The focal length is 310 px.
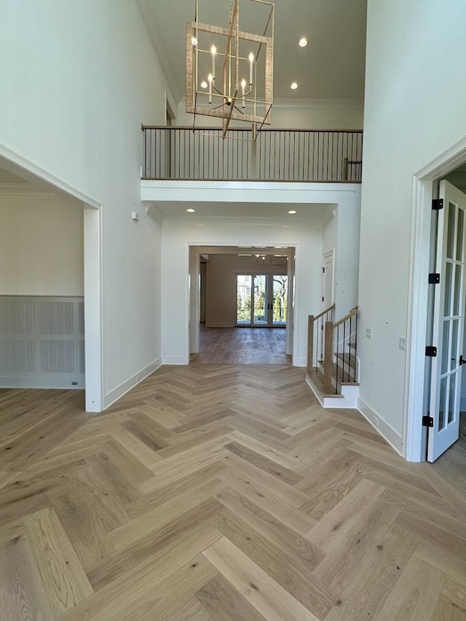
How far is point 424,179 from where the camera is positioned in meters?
2.64

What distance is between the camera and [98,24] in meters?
3.78

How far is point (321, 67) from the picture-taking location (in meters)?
6.41

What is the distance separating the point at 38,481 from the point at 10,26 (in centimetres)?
354

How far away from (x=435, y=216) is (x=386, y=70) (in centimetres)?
190

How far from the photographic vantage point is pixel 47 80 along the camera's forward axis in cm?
290

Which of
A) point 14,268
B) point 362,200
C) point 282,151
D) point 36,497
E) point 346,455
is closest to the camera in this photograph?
point 36,497

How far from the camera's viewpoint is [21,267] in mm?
5008

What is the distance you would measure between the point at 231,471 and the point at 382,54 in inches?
184

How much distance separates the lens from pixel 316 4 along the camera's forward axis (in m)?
5.01

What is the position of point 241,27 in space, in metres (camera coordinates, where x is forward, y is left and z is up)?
(5.71, -0.19, 5.27)

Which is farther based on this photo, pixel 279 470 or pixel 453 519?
pixel 279 470

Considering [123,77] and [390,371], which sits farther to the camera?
[123,77]

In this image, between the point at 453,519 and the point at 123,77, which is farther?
the point at 123,77

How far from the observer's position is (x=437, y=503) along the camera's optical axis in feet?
7.25

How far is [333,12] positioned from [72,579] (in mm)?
7798

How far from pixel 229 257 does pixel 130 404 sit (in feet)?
32.9

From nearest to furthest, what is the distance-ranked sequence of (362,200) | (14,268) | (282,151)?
(362,200)
(14,268)
(282,151)

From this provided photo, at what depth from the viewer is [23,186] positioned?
190 inches

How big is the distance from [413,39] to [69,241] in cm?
494

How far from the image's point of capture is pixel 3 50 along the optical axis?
238 centimetres

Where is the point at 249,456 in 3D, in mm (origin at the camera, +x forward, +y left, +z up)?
(2890, -172, -1358)

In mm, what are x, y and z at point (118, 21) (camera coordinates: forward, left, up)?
(4317, 1539, 3957)
